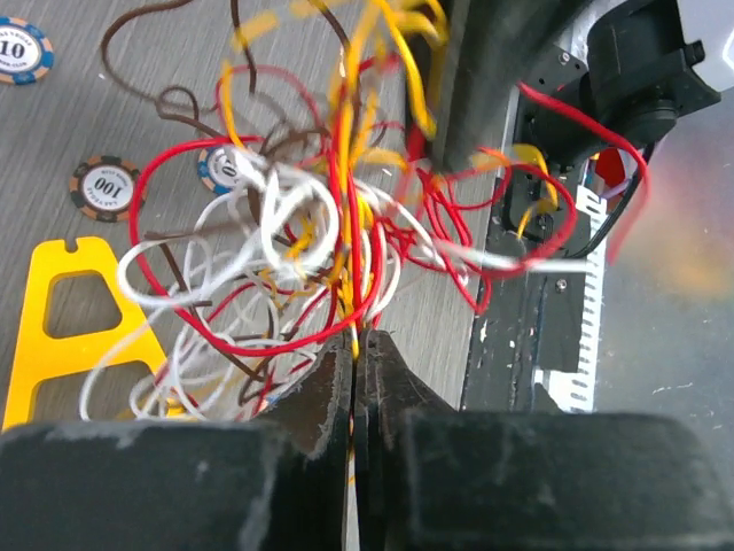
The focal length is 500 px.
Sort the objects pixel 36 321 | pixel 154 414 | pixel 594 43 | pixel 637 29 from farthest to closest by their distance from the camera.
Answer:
pixel 594 43
pixel 637 29
pixel 154 414
pixel 36 321

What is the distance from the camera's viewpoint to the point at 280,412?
0.08 metres

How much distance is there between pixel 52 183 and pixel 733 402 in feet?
2.00

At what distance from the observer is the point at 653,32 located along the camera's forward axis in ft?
1.04

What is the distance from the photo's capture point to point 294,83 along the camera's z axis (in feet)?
1.16

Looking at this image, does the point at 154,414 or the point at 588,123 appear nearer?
the point at 154,414

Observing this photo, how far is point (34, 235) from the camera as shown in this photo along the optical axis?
270 mm

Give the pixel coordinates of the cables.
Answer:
[265, 254]

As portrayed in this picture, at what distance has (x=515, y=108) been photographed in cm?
44.1

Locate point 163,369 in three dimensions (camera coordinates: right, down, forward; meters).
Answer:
(-0.111, 0.051, 0.271)

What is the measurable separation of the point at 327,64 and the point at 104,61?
5.88 inches

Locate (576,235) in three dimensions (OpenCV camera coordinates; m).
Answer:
(0.188, -0.035, 0.443)

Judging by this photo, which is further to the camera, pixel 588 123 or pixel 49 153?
pixel 588 123

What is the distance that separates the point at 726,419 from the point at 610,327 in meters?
0.17

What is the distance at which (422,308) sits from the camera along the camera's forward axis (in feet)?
1.19

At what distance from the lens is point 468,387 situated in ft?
1.20

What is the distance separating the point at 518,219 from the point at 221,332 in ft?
0.83

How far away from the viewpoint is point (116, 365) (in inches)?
10.73
